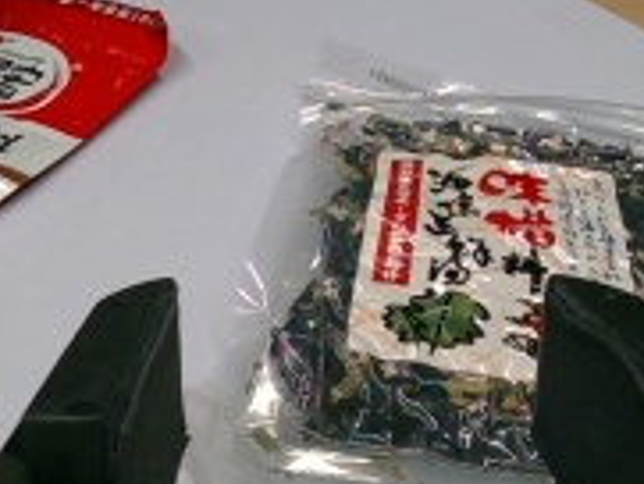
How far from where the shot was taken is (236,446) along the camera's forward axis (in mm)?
242

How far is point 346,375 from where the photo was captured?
246mm

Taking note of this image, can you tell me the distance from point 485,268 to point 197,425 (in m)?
0.117

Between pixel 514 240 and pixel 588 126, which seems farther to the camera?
pixel 588 126

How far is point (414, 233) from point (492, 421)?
0.085 metres

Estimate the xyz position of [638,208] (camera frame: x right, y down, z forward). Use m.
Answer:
(0.128, -0.013, 0.318)

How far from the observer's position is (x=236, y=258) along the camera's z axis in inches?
12.20

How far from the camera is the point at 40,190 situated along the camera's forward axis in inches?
13.27

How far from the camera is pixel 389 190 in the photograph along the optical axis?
0.317 meters

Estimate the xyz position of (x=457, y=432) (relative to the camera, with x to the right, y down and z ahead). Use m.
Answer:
(0.041, 0.058, 0.235)

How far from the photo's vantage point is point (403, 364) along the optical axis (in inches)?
9.84

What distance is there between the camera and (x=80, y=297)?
0.292 m

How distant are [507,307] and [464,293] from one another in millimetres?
15

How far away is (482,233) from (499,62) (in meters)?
0.162

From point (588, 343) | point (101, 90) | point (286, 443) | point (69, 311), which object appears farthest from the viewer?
point (101, 90)

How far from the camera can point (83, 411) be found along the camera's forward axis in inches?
2.67

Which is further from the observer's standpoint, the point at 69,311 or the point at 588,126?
the point at 588,126

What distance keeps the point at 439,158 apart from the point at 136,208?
0.132 meters

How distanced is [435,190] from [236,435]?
0.456 ft

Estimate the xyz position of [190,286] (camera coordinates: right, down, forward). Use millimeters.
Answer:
(-51, 17, 298)

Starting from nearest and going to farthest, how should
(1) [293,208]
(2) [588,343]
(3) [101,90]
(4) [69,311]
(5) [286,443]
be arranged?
(2) [588,343] < (5) [286,443] < (4) [69,311] < (1) [293,208] < (3) [101,90]

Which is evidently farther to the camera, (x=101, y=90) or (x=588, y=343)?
(x=101, y=90)

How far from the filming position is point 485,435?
0.234 m
